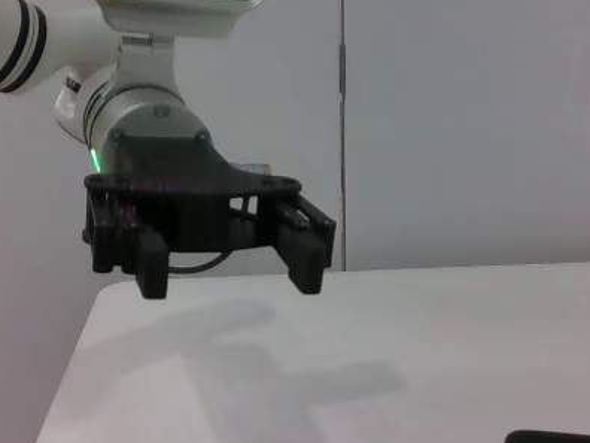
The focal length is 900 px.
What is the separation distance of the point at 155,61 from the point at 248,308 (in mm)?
297

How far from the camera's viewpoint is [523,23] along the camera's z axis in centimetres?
76.8

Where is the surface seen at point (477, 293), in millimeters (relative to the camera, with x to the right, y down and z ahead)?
(154, 60, 770)

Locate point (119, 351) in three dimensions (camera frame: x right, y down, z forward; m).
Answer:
(-0.130, 0.096, 0.674)

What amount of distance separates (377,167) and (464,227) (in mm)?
99

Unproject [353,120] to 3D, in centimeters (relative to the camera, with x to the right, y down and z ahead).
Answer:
(5.2, -8.9, 79.1)

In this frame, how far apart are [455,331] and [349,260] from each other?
16.4 centimetres

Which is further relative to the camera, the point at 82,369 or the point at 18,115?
the point at 18,115

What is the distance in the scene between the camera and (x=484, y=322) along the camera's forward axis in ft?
2.334

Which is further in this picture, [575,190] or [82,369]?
[575,190]

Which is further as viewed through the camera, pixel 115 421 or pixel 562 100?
pixel 562 100

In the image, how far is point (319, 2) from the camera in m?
0.757

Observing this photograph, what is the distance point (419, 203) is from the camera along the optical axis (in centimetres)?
81.8

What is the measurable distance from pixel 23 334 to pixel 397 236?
36.1 cm

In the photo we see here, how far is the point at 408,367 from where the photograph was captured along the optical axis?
641 mm

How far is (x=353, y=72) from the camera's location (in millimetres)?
777

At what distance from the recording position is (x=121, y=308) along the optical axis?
75.1 cm

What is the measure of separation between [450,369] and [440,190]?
0.728 ft

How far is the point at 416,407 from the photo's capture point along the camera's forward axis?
0.586 metres

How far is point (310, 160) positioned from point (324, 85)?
6.8cm

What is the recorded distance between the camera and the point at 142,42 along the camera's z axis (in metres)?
0.493
